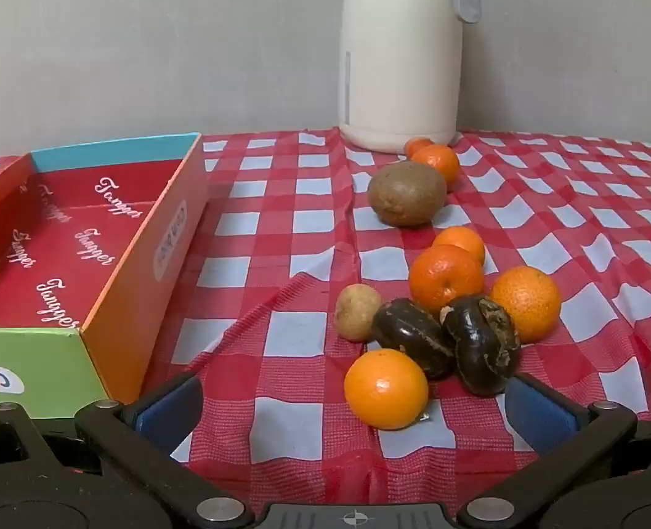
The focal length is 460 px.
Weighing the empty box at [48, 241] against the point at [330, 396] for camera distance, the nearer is the point at [330, 396].
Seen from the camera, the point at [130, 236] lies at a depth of 32.4 centimeters.
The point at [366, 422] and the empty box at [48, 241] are 28.8 centimeters apart.
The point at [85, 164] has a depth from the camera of 35.4 centimeters.
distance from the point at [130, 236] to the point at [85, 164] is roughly 9.4 centimeters
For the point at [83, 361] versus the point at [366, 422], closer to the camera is the point at [83, 361].
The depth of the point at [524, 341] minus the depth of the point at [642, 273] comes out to -4.1 centimeters.
